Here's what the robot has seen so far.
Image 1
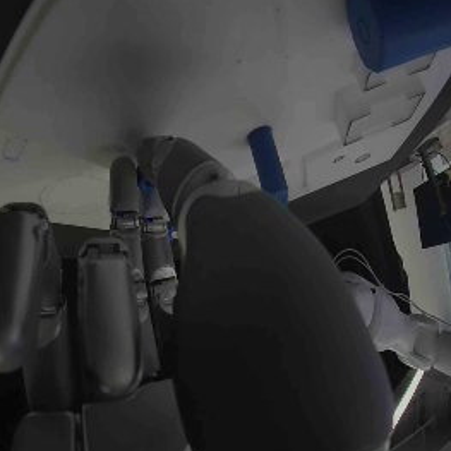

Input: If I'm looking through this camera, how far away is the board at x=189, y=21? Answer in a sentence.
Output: The camera sees the board at x=189, y=21 at a depth of 6.7cm.
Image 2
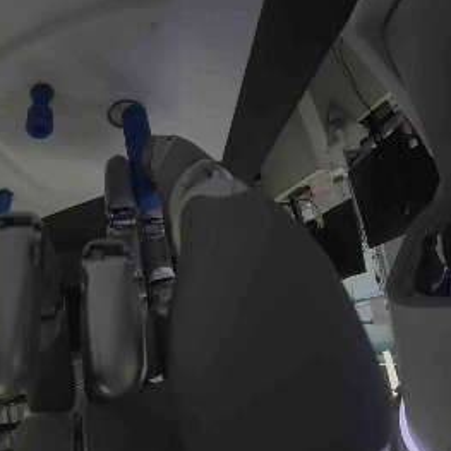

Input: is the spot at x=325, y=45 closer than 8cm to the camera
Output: no
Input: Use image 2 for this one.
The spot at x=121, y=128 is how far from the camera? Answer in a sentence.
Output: From where the picture was taken, the spot at x=121, y=128 is about 13.8cm away.
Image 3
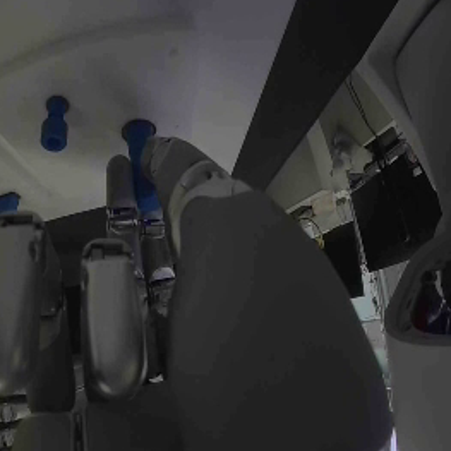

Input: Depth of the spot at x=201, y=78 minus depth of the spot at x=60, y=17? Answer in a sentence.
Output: The range offset of the spot at x=201, y=78 beyond the spot at x=60, y=17 is 5.9cm.
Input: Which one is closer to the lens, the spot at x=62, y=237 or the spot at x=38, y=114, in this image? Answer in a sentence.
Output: Checking the spot at x=62, y=237 against the spot at x=38, y=114, the one with less depth is the spot at x=38, y=114.
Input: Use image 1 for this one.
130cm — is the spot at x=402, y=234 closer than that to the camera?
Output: no
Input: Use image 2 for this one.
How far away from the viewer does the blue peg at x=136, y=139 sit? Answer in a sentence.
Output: The distance from the camera to the blue peg at x=136, y=139 is 13.4cm.
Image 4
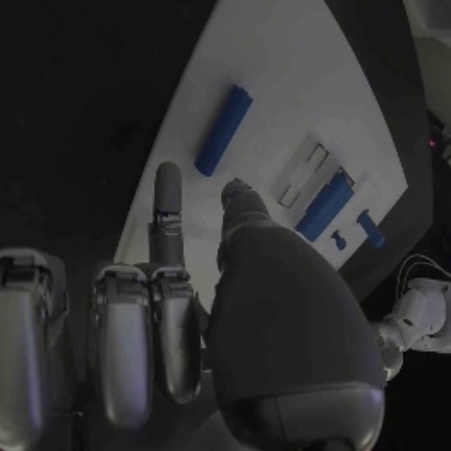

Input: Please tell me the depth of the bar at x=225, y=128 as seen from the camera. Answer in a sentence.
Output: From where the picture was taken, the bar at x=225, y=128 is about 14.5cm away.
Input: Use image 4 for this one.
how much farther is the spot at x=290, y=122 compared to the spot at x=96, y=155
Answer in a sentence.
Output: The depth of the spot at x=290, y=122 minus the depth of the spot at x=96, y=155 comes out to 4.3cm.
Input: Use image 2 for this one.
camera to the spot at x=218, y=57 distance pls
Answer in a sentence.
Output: From where the picture was taken, the spot at x=218, y=57 is about 12.9cm away.
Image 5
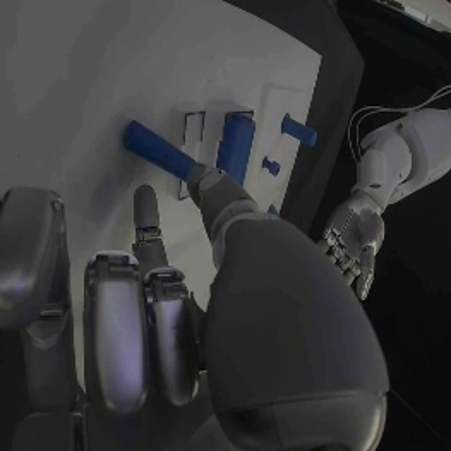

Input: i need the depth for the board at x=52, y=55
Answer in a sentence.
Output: The picture puts the board at x=52, y=55 at a depth of 8.2cm.
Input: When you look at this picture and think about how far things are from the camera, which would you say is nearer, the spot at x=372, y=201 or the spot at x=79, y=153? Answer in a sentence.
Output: Between the spot at x=372, y=201 and the spot at x=79, y=153, the one closer to the camera is the spot at x=79, y=153.
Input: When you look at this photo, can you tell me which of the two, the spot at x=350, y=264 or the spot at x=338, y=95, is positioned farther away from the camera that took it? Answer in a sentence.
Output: When the spot at x=350, y=264 and the spot at x=338, y=95 are compared by camera distance, the farther is the spot at x=338, y=95.
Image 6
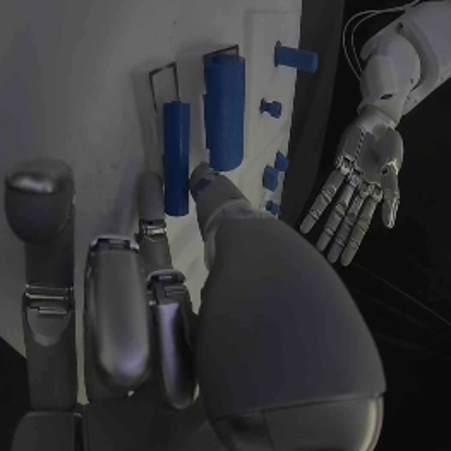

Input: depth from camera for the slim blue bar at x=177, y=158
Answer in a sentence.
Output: Looking through the camera, the slim blue bar at x=177, y=158 is about 12.9cm away.
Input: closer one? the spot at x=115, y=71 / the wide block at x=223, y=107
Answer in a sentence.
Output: In this photo, of the spot at x=115, y=71 and the wide block at x=223, y=107, the one closer to the camera is the spot at x=115, y=71.
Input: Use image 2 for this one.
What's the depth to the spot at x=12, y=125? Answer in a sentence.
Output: The distance from the camera to the spot at x=12, y=125 is 9.0cm.
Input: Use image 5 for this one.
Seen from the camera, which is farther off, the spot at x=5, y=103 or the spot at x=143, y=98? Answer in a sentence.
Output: As for the spot at x=5, y=103 and the spot at x=143, y=98, the farther away is the spot at x=143, y=98.
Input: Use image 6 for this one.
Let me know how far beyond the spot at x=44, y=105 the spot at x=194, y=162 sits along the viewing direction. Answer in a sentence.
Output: The camera's distance to the spot at x=194, y=162 is greater than its distance to the spot at x=44, y=105 by 8.2cm.
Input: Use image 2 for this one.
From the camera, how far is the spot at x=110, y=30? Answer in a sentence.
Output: Along the camera's viewing axis, the spot at x=110, y=30 is 8.1cm out.
